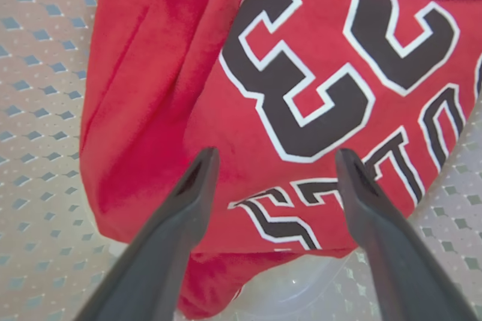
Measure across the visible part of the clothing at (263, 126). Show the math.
Physical span ≈ 18.3 cm
Endpoints: (81, 126), (463, 126)
Span in pixels = 463 - 81 = 382 px
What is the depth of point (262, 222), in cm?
14.1
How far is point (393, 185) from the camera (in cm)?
13.3
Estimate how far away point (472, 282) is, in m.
0.111
